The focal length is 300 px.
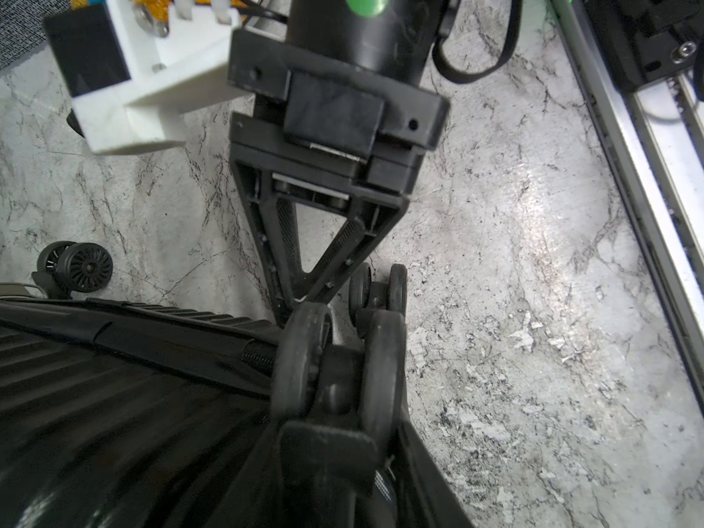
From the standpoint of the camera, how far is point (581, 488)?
0.236 meters

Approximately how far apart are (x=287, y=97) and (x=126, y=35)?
0.072 metres

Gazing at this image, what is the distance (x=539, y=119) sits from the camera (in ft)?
0.833

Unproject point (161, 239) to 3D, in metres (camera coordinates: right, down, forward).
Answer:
(-0.203, -0.024, 0.300)

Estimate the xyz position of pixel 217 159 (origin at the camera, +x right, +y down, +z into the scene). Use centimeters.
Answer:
(-13.8, -10.0, 29.5)

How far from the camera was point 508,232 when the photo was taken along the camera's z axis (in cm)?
25.2

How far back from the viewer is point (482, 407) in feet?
0.816

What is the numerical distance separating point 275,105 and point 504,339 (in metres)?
0.237

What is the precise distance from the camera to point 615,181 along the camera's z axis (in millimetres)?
244

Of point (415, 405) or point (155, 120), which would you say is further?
point (415, 405)

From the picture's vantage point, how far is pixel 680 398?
9.02 inches

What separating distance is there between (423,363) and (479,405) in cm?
5.4

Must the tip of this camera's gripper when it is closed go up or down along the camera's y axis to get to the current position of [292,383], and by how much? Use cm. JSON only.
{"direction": "up", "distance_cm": 2.0}

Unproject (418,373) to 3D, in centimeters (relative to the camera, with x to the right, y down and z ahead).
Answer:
(5.6, 8.9, 25.7)

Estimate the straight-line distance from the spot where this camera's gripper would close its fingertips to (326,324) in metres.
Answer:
0.034

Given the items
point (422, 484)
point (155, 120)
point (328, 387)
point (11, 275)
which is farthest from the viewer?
point (11, 275)

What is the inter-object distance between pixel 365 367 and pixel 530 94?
0.895ft

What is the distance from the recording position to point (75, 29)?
0.348 ft

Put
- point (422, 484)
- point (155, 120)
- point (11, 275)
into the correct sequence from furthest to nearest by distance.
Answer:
point (11, 275) > point (155, 120) > point (422, 484)

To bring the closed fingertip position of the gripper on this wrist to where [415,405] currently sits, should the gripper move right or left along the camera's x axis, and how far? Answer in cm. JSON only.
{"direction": "right", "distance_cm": 6.0}

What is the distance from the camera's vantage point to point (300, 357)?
8.8 centimetres

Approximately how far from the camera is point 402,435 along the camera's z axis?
83mm

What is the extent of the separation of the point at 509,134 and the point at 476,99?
0.040 meters

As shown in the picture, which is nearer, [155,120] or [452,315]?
[155,120]

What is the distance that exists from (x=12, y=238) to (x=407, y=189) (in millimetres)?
480

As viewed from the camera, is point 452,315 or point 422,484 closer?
point 422,484

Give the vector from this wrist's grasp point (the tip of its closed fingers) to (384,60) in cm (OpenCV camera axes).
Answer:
(1.6, -11.3, 0.2)
